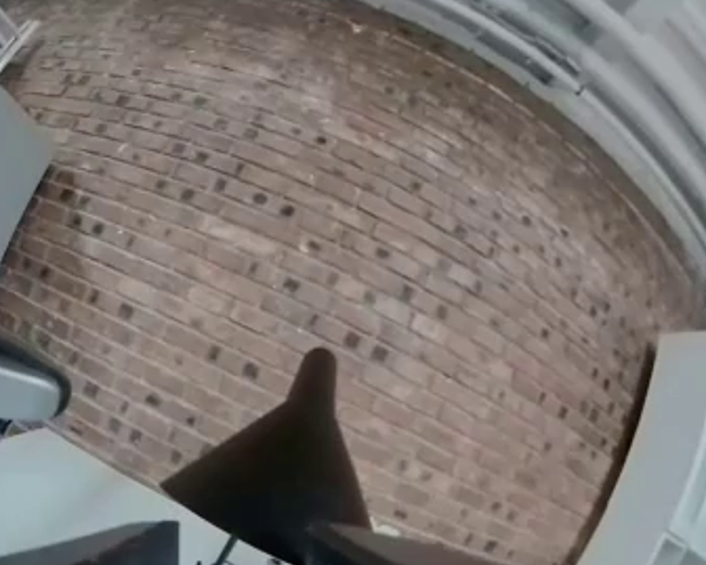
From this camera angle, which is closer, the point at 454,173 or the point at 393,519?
the point at 393,519

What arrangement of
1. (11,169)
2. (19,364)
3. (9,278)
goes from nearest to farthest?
(19,364) < (11,169) < (9,278)

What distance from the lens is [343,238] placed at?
2.824ft

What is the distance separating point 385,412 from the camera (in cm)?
79.5

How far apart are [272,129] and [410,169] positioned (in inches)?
15.96

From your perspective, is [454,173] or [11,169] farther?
[454,173]

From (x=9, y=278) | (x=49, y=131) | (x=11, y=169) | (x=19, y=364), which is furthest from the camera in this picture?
(x=49, y=131)

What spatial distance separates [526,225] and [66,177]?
1.408 m

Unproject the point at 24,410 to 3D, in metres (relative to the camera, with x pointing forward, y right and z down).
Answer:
(0.088, -0.154, 0.055)

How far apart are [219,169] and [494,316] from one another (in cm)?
86.4

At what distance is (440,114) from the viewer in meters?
1.058

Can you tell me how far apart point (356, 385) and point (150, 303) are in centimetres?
56.9

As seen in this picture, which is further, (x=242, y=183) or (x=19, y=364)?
(x=242, y=183)

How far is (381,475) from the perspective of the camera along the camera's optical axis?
2.484 ft

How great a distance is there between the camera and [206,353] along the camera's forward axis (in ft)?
2.291

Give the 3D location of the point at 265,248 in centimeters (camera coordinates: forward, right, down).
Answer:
(79.7, -21.5, -9.0)

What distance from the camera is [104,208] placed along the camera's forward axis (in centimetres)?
70.3

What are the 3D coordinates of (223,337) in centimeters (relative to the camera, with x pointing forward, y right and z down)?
(71.9, -31.0, 12.7)

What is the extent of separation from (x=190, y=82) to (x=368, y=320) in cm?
89.0

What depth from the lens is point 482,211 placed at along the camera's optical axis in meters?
1.009

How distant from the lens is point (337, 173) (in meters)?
0.900

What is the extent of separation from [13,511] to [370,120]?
1300 millimetres

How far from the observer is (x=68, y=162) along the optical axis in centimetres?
70.1
